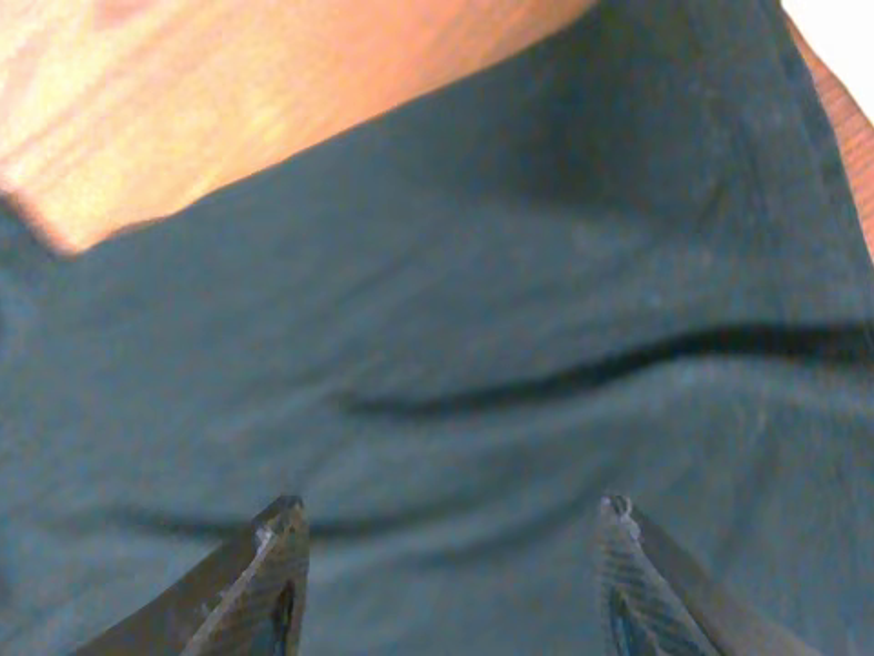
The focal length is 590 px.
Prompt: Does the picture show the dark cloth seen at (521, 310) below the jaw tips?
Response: No

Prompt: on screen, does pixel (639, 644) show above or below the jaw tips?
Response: Below

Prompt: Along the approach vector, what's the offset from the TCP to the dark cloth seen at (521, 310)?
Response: 0.155 m

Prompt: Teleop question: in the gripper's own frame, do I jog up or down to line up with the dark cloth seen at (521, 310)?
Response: Down

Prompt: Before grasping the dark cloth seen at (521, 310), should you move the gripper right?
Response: Yes

